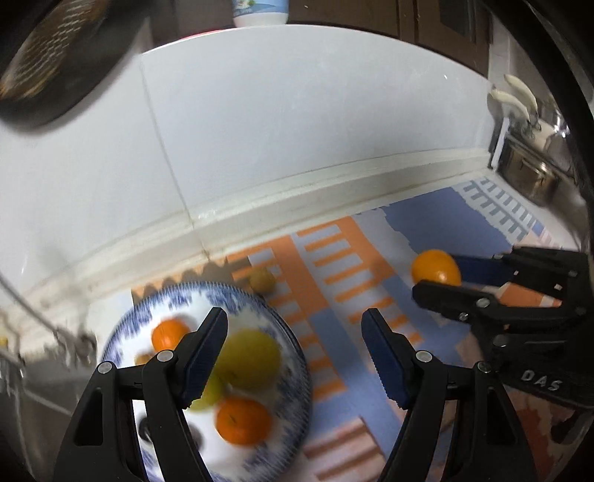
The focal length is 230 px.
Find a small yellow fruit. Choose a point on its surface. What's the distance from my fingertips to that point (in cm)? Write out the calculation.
Where the fingertips would meet: pixel (294, 311), depth ≈ 13.1 cm
Small yellow fruit: pixel (263, 281), depth ≈ 21.7 cm
Forward = object depth - fingertip depth = 21.7 - 13.1 = 8.6 cm
Right of the fingertips ≈ -3.0 cm
Down from the fingertips ≈ -0.6 cm
Straight-line distance = √(forward² + right² + down²) = √(8.6² + (-3.0)² + (-0.6)²) = 9.1 cm
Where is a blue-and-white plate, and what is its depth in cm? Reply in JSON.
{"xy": [190, 301], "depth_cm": 21.4}
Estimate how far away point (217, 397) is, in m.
0.14
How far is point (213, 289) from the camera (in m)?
0.22
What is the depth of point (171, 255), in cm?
25.2
